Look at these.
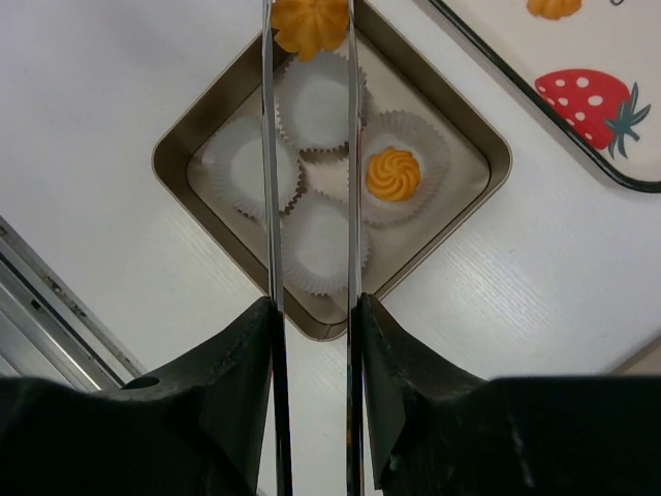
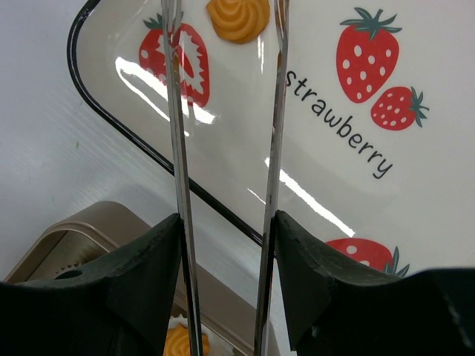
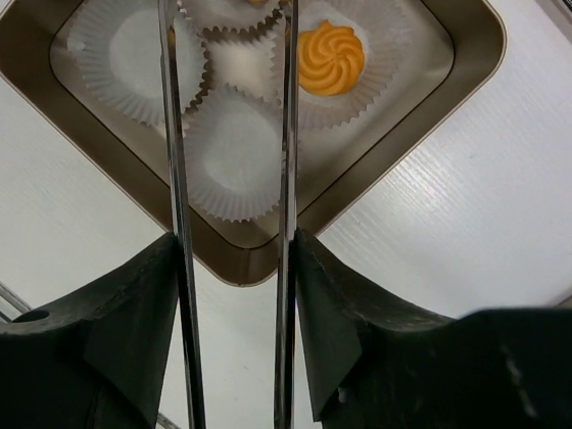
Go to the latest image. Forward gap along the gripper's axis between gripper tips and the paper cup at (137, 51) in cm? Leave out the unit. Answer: 13.2
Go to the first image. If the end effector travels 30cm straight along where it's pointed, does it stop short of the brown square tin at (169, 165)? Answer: No
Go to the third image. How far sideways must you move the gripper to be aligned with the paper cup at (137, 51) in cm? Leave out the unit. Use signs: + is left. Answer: 6.1
